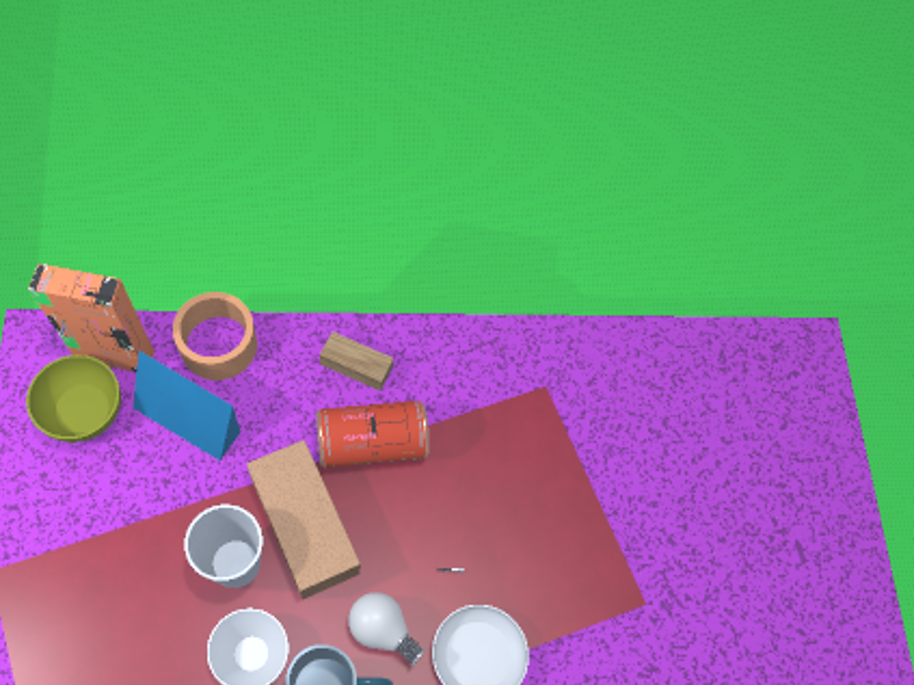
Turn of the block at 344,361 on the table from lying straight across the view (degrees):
23
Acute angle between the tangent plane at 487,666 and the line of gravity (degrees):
90
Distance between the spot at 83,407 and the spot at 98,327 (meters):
0.122
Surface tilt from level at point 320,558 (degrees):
0
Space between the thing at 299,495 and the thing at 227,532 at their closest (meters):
0.018
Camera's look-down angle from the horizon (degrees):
64
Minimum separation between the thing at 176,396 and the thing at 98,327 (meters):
0.011
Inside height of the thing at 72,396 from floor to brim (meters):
0.038
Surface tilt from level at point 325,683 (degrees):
0
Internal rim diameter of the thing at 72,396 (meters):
0.096
